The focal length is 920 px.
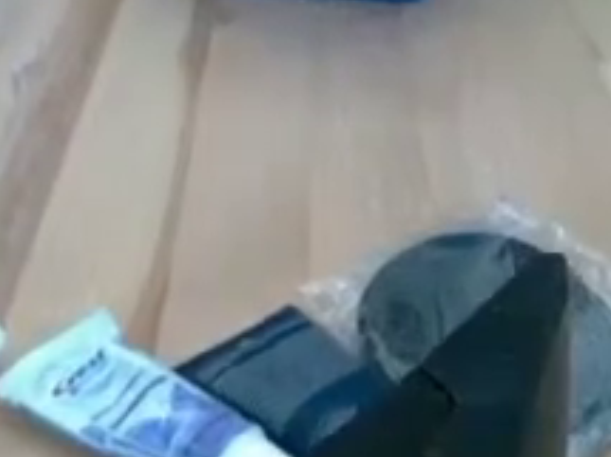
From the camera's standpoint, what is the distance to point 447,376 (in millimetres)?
76

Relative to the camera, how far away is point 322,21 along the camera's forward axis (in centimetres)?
47.5

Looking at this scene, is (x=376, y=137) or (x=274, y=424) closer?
(x=274, y=424)

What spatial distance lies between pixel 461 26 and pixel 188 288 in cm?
21.4

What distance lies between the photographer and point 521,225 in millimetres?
343

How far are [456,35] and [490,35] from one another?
1.7 centimetres

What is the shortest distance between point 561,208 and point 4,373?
0.19m

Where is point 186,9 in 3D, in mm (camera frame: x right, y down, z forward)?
(-58, -110, 489)

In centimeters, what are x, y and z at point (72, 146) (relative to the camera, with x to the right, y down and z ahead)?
(-8.8, -3.3, 39.9)

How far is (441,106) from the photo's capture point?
0.41 m

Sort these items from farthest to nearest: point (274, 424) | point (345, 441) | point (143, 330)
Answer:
point (143, 330), point (274, 424), point (345, 441)

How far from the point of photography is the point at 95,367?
0.29 meters

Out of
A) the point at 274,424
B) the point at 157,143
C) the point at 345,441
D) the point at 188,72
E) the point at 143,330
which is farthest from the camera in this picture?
the point at 188,72

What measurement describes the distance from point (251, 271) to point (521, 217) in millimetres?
99

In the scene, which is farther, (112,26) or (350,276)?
(112,26)

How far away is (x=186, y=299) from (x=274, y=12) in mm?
208

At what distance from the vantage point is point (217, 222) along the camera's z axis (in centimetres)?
35.5

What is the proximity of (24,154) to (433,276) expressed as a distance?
17.4 centimetres

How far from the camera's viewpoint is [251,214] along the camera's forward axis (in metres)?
0.36

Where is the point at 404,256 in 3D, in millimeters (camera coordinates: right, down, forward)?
(34, 10, 324)

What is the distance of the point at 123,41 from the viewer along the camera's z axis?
464 mm

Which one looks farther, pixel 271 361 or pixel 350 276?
pixel 350 276

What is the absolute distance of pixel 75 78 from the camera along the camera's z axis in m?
0.44
